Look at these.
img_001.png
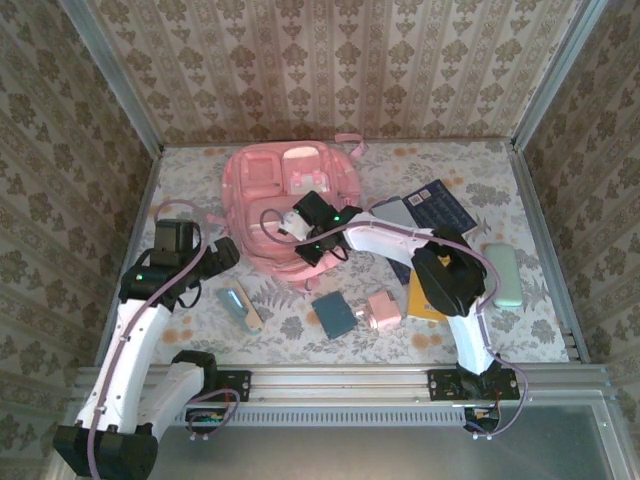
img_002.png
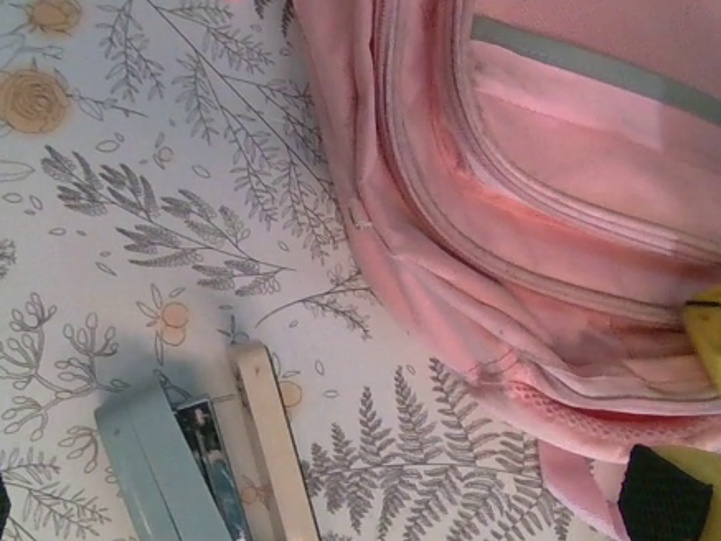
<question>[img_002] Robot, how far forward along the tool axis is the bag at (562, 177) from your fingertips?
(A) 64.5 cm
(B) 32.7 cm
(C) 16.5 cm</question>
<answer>C</answer>
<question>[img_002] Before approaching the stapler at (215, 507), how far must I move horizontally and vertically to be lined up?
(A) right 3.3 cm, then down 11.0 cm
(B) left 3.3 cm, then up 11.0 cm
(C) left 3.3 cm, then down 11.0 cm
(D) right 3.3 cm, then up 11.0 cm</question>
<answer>C</answer>
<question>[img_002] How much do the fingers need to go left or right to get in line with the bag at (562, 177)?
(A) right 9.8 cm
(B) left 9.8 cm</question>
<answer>A</answer>
